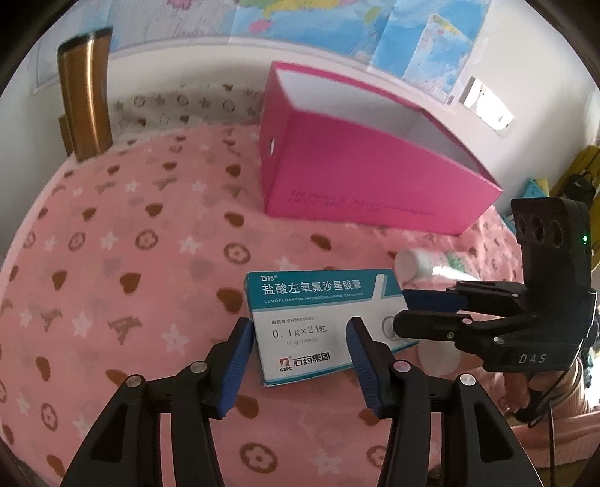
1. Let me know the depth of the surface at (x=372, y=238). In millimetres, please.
Maybe 230 mm.
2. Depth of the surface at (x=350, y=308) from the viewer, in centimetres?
Its depth is about 14.1 cm.
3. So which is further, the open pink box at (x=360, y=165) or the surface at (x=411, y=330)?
Farther: the open pink box at (x=360, y=165)
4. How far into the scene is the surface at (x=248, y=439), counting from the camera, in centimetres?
The camera is 10.3 cm from the surface at (x=248, y=439).
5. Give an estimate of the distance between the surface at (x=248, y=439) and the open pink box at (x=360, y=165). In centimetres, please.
Looks like 20.9 cm.
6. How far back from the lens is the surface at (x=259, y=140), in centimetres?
Maybe 27.6 cm.
